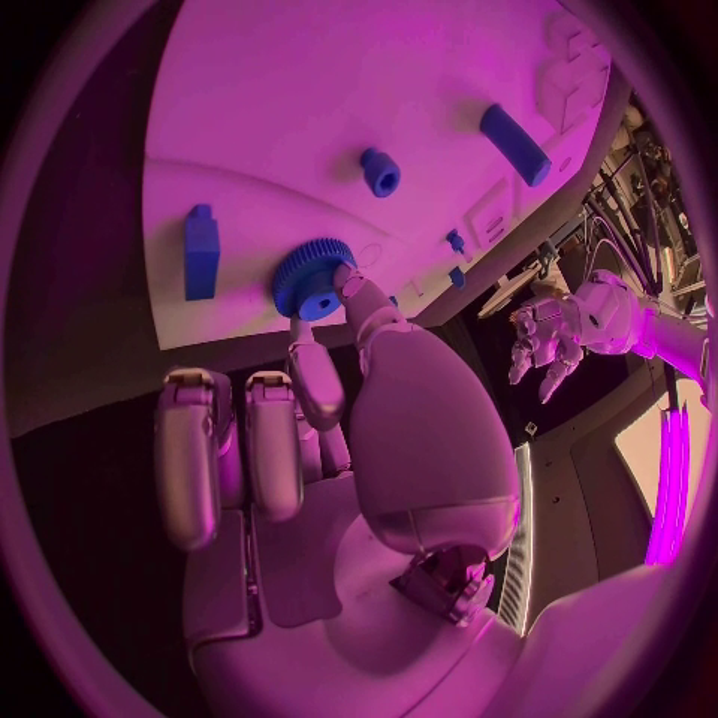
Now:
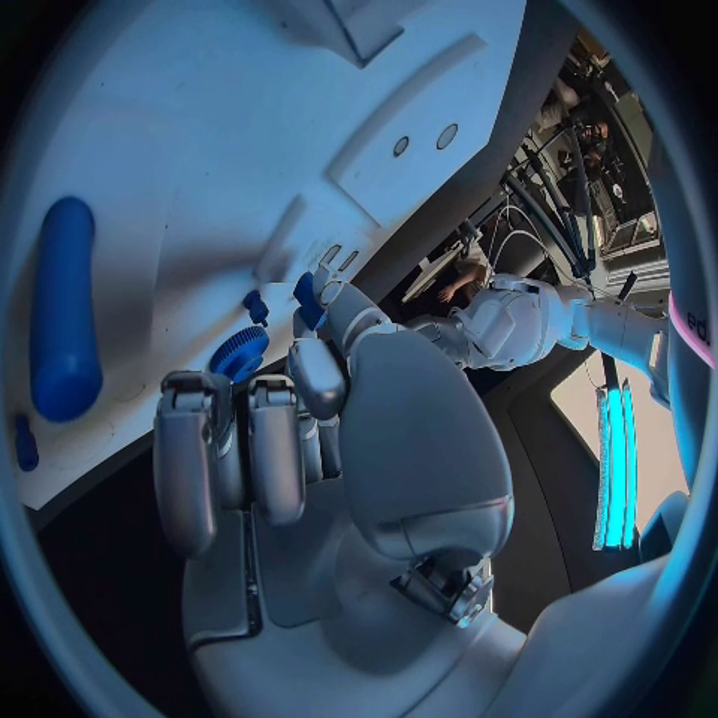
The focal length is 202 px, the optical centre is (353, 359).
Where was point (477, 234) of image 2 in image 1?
[556, 255]
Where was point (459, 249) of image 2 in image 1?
[538, 269]
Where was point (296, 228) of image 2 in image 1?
[499, 197]
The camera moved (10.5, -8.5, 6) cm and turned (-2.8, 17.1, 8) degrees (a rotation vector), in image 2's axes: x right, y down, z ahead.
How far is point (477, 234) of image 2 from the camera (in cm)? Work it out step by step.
Same point in image 1: (556, 255)
Lens distortion: too large to triangulate
Depth by eye ≈ 106.0 cm
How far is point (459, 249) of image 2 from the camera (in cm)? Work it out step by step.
Same point in image 1: (538, 269)
Lens distortion: too large to triangulate
Depth by eye ≈ 132.4 cm
